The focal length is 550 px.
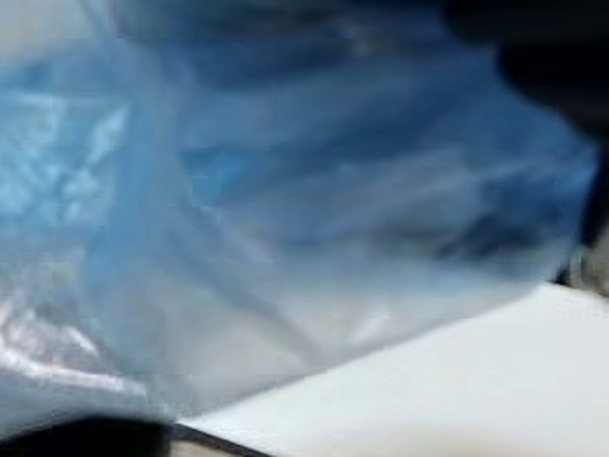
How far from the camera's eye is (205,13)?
127 mm

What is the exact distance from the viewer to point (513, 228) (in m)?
0.114

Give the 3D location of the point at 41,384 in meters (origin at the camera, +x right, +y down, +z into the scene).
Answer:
(-0.074, 0.045, 0.170)

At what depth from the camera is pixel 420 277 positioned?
127 millimetres

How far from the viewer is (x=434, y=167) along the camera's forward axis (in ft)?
0.379

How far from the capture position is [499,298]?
127 mm

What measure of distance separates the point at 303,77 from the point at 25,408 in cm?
13.2

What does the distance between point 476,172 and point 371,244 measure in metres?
0.030

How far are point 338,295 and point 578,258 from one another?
58 mm

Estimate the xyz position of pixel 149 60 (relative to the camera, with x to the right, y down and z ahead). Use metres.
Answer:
(-0.034, -0.037, 0.135)

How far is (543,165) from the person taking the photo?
0.354 feet

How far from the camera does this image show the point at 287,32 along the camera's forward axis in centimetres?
12.3

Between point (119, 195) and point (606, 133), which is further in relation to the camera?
point (119, 195)

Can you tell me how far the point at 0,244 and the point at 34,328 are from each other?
0.081ft

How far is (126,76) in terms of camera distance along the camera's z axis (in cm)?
13.7

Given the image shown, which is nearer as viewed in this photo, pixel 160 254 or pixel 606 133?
pixel 606 133

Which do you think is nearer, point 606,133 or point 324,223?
point 606,133

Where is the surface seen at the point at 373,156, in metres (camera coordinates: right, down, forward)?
(0.015, -0.016, 0.121)

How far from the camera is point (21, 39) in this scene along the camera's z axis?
0.471 ft

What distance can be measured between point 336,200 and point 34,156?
0.076 meters

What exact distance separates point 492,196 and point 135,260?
0.090m
